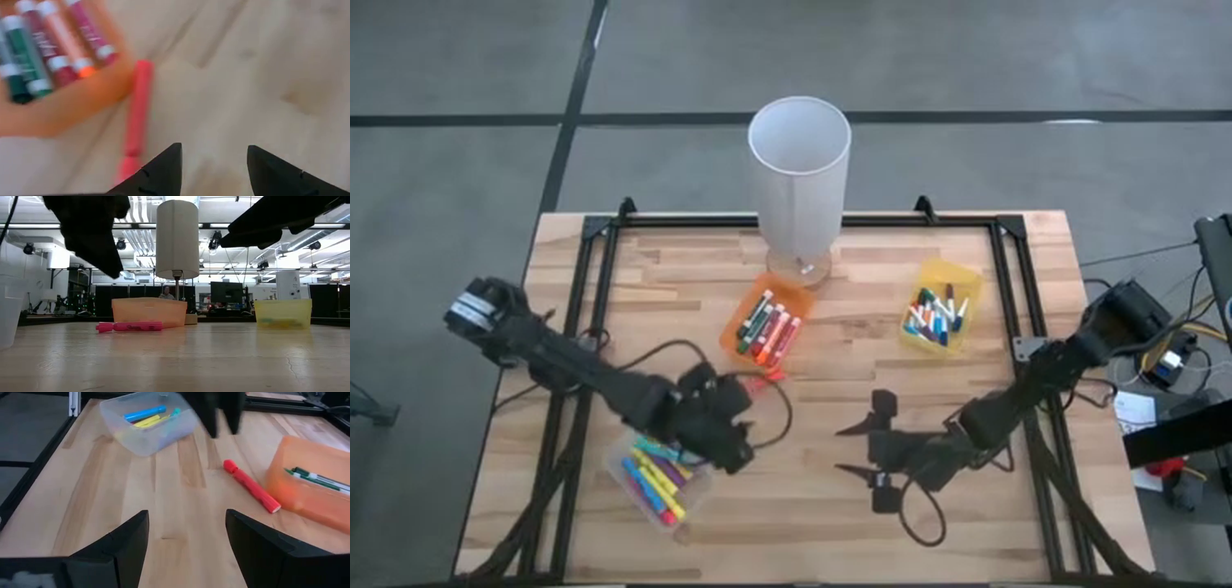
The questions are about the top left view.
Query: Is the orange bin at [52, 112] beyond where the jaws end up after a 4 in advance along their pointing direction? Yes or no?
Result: no
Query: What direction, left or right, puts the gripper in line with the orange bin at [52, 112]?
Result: left
